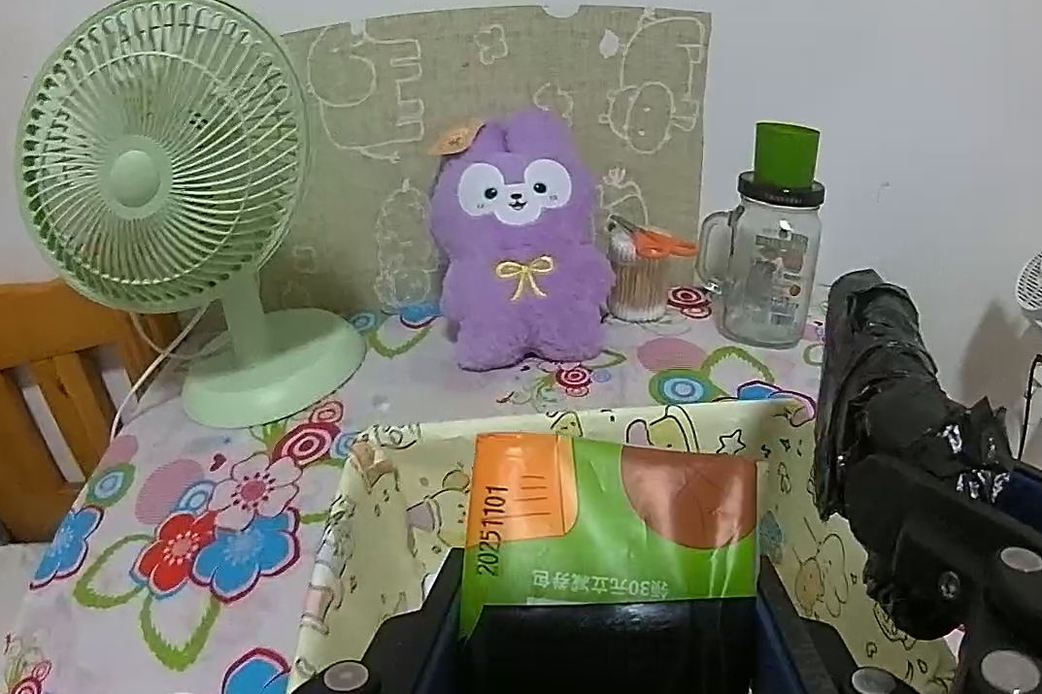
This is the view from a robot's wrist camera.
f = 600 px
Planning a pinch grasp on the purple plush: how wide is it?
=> 4.8 inches
